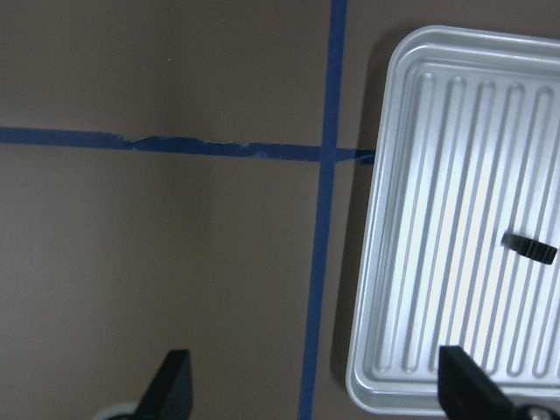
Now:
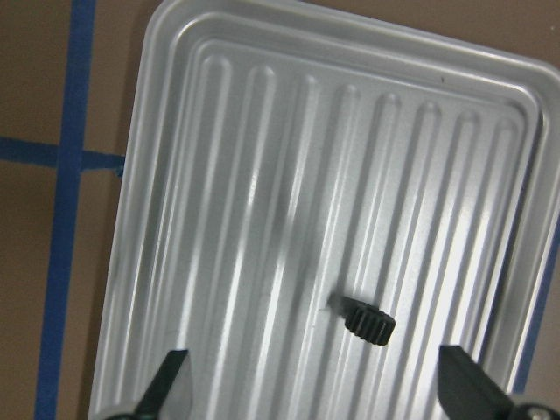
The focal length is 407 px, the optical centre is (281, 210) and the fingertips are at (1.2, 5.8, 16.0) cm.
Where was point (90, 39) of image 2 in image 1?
[340, 72]
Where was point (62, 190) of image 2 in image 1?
[323, 177]
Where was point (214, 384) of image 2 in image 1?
[426, 300]
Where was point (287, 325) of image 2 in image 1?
[474, 255]
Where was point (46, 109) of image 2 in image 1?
[312, 122]
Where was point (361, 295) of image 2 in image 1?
[525, 232]
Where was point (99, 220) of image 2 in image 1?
[347, 195]
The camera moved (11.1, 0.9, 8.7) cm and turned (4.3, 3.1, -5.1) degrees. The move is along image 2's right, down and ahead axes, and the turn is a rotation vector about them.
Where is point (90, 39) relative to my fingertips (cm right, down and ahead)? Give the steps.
Match in image 1: (340, 72)
Lens distortion: small
Without the rotation = (340, 72) rotated by (-4.3, -3.1, 5.1) degrees = (327, 111)
Parallax in x = 327 - 90 = 237 px
Pixels from centre = 327 - 281 = 46 px
Depth = (focal length * move right - pixels from centre * move ahead) / parallax = (407 * 11.1 - 46 * 8.7) / 237 = (4517.7 - 400.2) / 237 = 4117.5 / 237 = 17.4 cm
Right of the camera = (x - centre x) * depth / focal length = (90 - 281) * 17.4 / 407 = -8.2 cm
Down from the camera = (y - centre y) * depth / focal length = (39 - 210) * 17.4 / 407 = -7.3 cm
Offset = (right, down, depth) - fingertips = (-8.2, -7.3, 17.4) - (1.2, 5.8, 16.0) = (-9.4, -13.1, 1.4) cm
Would the fingertips close on that exact spot? no
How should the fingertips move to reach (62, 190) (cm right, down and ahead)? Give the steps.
Match in image 1: (323, 177)
Lens distortion: small
Without the rotation = (323, 177) rotated by (-4.3, -3.1, 5.1) degrees = (302, 211)
Parallax in x = 302 - 62 = 240 px
Pixels from centre = 302 - 281 = 21 px
Depth = (focal length * move right - pixels from centre * move ahead) / parallax = (407 * 11.1 - 21 * 8.7) / 240 = (4517.7 - 182.7) / 240 = 4335 / 240 = 18.1 cm
Right of the camera = (x - centre x) * depth / focal length = (62 - 281) * 18.1 / 407 = -9.7 cm
Down from the camera = (y - centre y) * depth / focal length = (190 - 210) * 18.1 / 407 = -0.9 cm
Offset = (right, down, depth) - fingertips = (-9.7, -0.9, 18.1) - (1.2, 5.8, 16.0) = (-10.9, -6.7, 2.1) cm
Would the fingertips close on that exact spot? no
